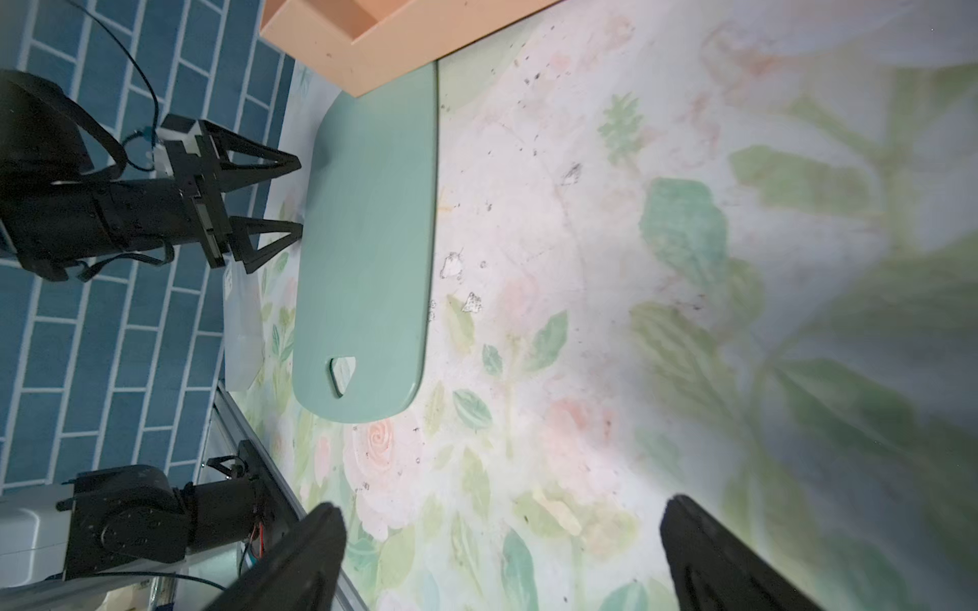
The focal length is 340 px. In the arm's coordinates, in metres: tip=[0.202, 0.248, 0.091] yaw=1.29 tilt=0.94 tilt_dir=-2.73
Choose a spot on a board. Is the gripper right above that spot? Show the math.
Board: pixel (370, 238)
Spot straight below the gripper: (611, 464)
Offset right in the image ≈ -0.207 m
Offset up in the image ≈ 0.156 m
Image right, in the arm's axes = (cos(yaw), sin(yaw)) = (cos(1.29), sin(1.29)) = (0.277, 0.961)
Image up, in the arm's axes = (-sin(yaw), cos(yaw)) = (-0.961, 0.277)
Move = offset right · image right + offset up · image up = -0.207 · (0.277, 0.961) + 0.156 · (-0.961, 0.277) = (-0.207, -0.156) m
Goal = tip + move = (0.202, 0.248) + (-0.207, -0.156) = (-0.005, 0.092) m
Distance to move = √((-0.207)² + (-0.156)²) = 0.259 m
Lined up (within 0.02 m)? 0.259 ≥ 0.02, so no
